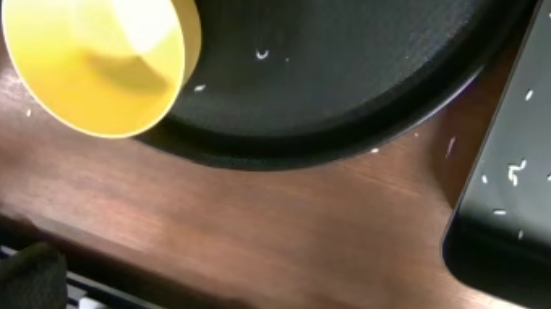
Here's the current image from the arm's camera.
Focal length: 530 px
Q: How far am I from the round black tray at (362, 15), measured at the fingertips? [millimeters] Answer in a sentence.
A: From the fingertips, the distance to the round black tray at (362, 15) comes to 223 millimeters.
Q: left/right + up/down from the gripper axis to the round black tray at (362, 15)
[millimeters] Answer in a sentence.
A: The alignment correction needed for the round black tray at (362, 15) in the end effector's frame is 27 millimeters right and 21 millimeters down.
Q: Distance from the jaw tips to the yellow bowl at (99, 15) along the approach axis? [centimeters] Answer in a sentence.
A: Moving straight along its axis, the tool tip reaches the level of the yellow bowl at (99, 15) after 25.4 centimeters.
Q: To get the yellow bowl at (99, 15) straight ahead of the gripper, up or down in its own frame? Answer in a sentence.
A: To aim directly at the yellow bowl at (99, 15), the end effector must shift, in its own frame, down.
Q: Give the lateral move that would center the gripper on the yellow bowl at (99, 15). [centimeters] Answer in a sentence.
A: The sideways correction needed to align the end effector with the yellow bowl at (99, 15) is 14.0 centimeters left.
